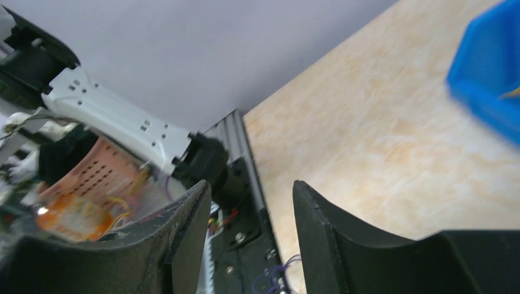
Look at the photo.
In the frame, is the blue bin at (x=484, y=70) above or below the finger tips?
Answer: Above
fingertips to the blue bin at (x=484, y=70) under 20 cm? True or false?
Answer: False
